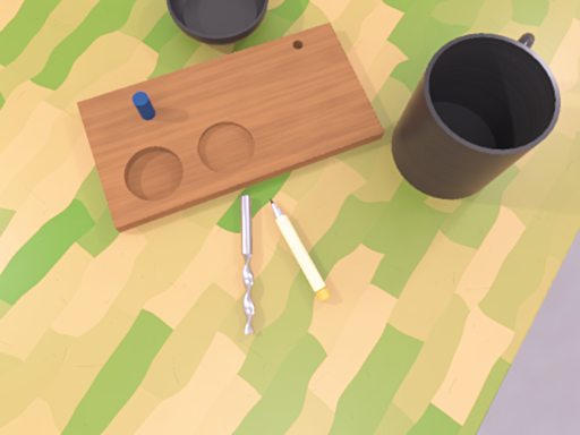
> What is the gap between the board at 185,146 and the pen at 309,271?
1.7cm.
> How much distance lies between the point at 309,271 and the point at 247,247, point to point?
4.8cm.
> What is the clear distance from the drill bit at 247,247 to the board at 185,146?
0.7cm.
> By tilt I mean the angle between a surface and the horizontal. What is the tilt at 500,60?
90 deg.
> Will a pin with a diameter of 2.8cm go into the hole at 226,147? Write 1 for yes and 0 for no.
1
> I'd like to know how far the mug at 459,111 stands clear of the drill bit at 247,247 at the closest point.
11.7cm.
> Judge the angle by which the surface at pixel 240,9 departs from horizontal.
0 deg.
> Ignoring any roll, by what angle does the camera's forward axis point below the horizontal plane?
73 deg.
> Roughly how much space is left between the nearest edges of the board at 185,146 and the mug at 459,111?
0.8cm.
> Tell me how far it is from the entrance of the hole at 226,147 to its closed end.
0.5cm.
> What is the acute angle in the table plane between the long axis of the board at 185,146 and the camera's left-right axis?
22 deg.
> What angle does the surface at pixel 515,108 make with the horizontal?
90 deg.
